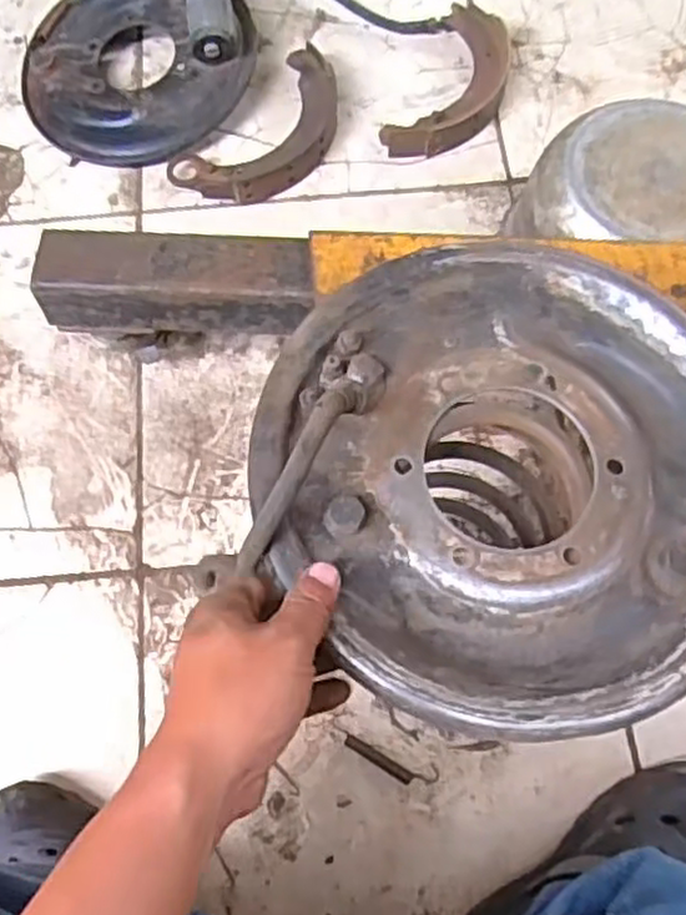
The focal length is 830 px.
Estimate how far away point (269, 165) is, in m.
0.91
